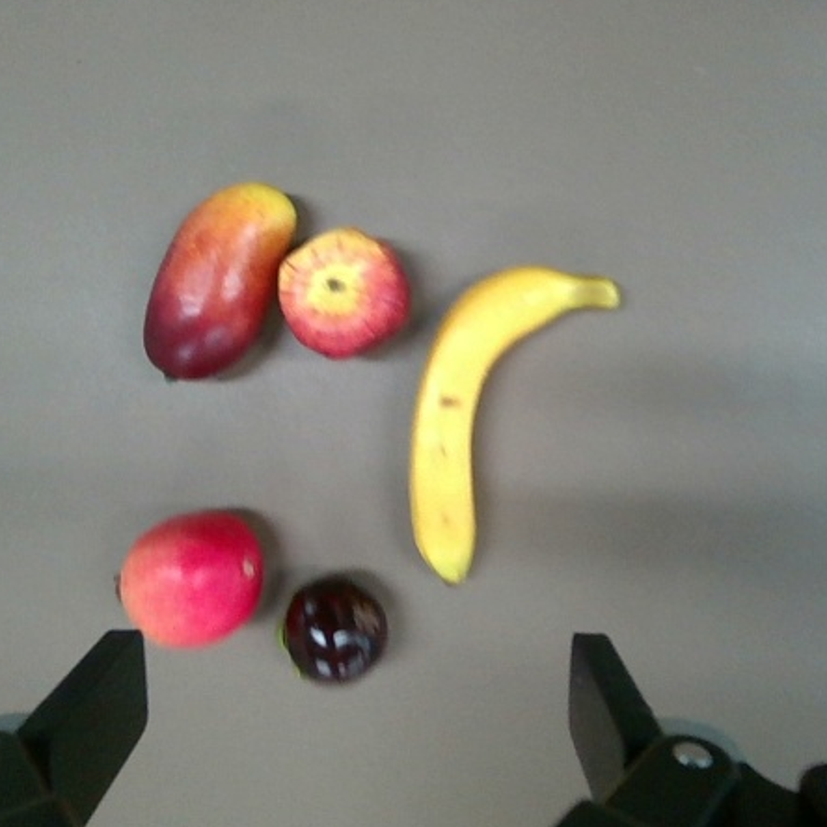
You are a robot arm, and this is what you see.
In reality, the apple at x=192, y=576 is three inches wide.
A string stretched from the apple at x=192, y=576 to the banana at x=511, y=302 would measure nine inches.
